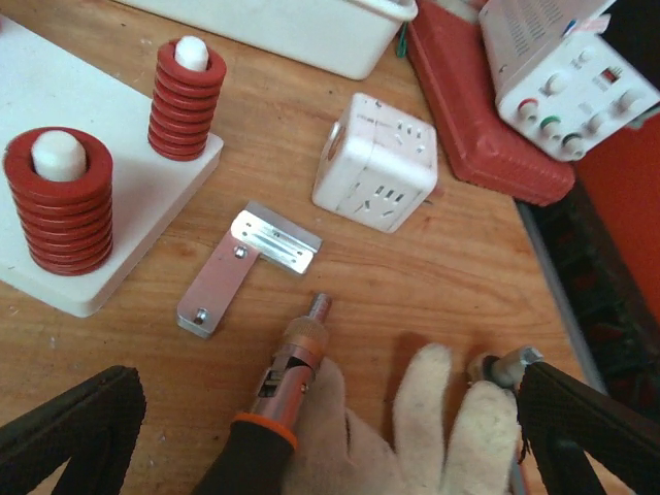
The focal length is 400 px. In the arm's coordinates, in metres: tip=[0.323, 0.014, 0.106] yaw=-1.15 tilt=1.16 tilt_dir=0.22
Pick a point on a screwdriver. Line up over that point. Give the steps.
Screwdriver: at (249, 468)
Where the gripper would land: (258, 437)
Offset right in the image ≈ -0.001 m
Offset up in the image ≈ -0.010 m
Image right, in the arm's axes = (cos(yaw), sin(yaw)) = (cos(-1.15), sin(-1.15)) = (0.408, -0.913)
Image up, in the arm's axes = (-sin(yaw), cos(yaw)) = (0.913, 0.408)
Move = offset right · image right + offset up · image up = -0.001 · (0.408, -0.913) + (-0.010) · (0.913, 0.408) = (-0.010, -0.003) m
Goal = tip + move = (0.323, 0.014) + (-0.010, -0.003) = (0.313, 0.011) m
Length of the move = √((-0.010)² + (-0.003)²) = 0.010 m
Already lined up (within 0.02 m)? 0.010 < 0.02, so yes
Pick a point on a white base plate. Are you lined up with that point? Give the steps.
White base plate: at (48, 88)
Where the gripper would land: (258, 437)
Offset right in the image ≈ -0.126 m
Offset up in the image ≈ 0.154 m
Image right, in the arm's axes = (cos(yaw), sin(yaw)) = (cos(-1.15), sin(-1.15)) = (0.408, -0.913)
Image up, in the arm's axes = (-sin(yaw), cos(yaw)) = (0.913, 0.408)
Move = offset right · image right + offset up · image up = -0.126 · (0.408, -0.913) + 0.154 · (0.913, 0.408) = (0.089, 0.178) m
Goal = tip + move = (0.323, 0.014) + (0.089, 0.178) = (0.412, 0.192) m
Length of the move = √(0.089² + 0.178²) = 0.199 m
Lined up (within 0.02 m)? 0.199 ≥ 0.02, so no
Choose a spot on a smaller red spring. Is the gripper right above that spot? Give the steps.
Smaller red spring: at (187, 93)
Where the gripper would land: (258, 437)
Offset right in the image ≈ -0.057 m
Offset up in the image ≈ 0.127 m
Image right, in the arm's axes = (cos(yaw), sin(yaw)) = (cos(-1.15), sin(-1.15)) = (0.408, -0.913)
Image up, in the arm's axes = (-sin(yaw), cos(yaw)) = (0.913, 0.408)
Move = offset right · image right + offset up · image up = -0.057 · (0.408, -0.913) + 0.127 · (0.913, 0.408) = (0.093, 0.104) m
Goal = tip + move = (0.323, 0.014) + (0.093, 0.104) = (0.416, 0.118) m
Length of the move = √(0.093² + 0.104²) = 0.140 m
Lined up (within 0.02 m)? 0.140 ≥ 0.02, so no
